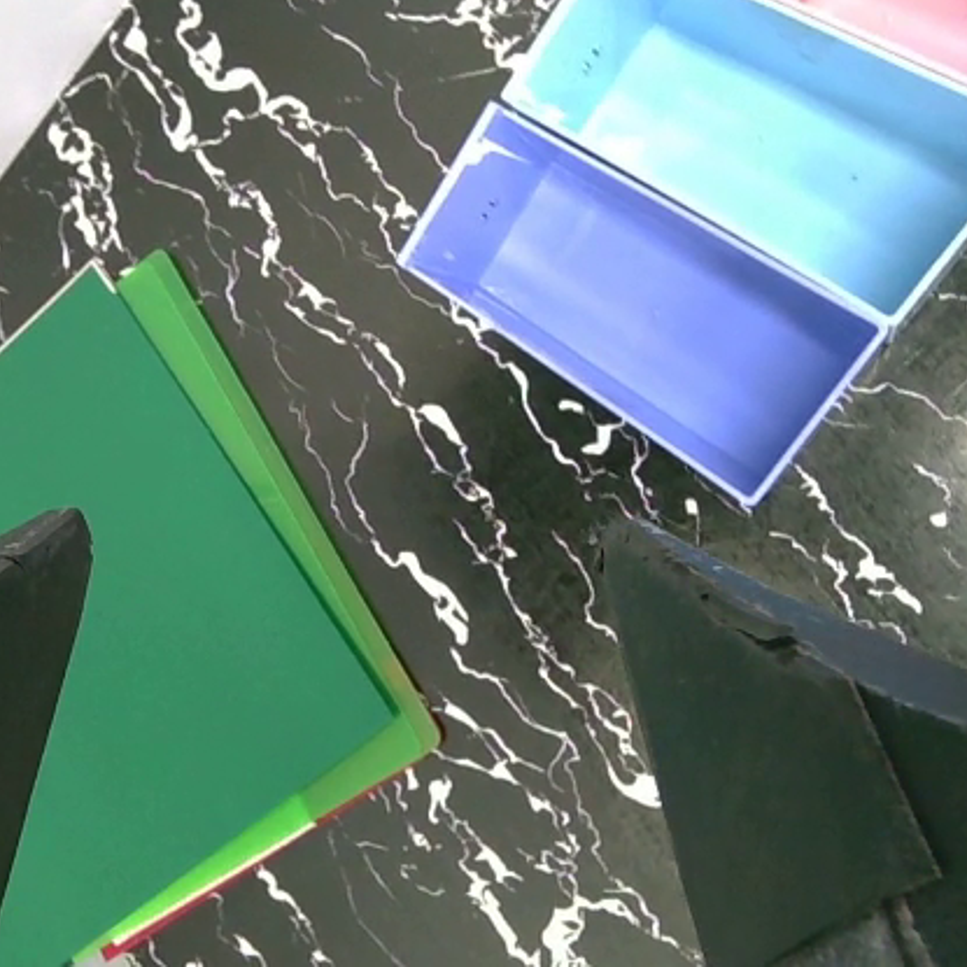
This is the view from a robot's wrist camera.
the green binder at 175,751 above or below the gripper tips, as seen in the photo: below
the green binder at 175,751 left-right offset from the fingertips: 9 centimeters left
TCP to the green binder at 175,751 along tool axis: 9 centimeters
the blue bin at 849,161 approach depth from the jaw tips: 23 centimeters
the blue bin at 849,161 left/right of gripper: right
